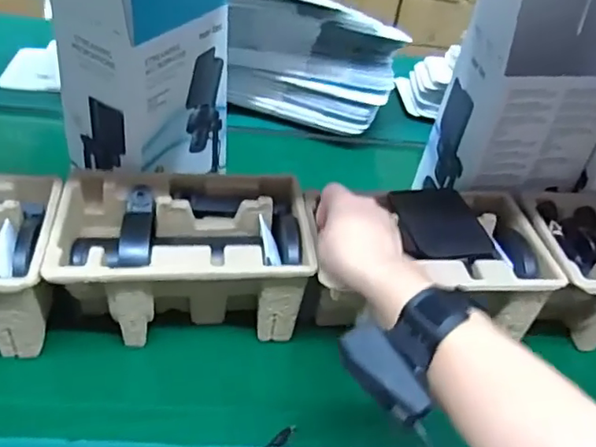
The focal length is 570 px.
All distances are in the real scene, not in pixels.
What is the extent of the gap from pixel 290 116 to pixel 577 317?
19.44 inches

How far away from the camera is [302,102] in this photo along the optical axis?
863 millimetres

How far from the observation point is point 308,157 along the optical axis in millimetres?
910

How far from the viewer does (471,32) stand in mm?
615

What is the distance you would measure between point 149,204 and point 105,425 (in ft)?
0.729

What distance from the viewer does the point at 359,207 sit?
0.467 meters

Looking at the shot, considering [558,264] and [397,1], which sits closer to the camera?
[558,264]

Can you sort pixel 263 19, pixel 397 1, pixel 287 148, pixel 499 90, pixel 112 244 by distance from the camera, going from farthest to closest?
pixel 397 1 → pixel 287 148 → pixel 263 19 → pixel 499 90 → pixel 112 244

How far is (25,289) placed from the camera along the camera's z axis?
0.449 metres

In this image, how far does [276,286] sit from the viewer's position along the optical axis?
498 mm

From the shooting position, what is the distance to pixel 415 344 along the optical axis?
37.9cm

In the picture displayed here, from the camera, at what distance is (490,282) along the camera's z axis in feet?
1.621

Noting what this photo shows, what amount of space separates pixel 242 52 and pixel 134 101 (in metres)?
0.332

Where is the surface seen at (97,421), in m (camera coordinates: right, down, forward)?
(-0.197, 0.194, 0.553)

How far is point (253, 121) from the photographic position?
882mm

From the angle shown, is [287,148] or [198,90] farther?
[287,148]

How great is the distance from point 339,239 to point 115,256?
0.197 metres

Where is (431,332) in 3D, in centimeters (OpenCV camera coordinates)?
(8.8, 7.2, 37.2)

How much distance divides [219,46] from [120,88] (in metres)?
0.130

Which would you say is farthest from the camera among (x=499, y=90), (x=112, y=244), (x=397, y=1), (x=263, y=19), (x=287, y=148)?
(x=397, y=1)

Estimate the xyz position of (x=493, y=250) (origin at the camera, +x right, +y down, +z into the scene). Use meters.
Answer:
(0.185, 0.026, 0.535)

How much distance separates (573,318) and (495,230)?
126mm

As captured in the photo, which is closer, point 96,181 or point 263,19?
point 96,181
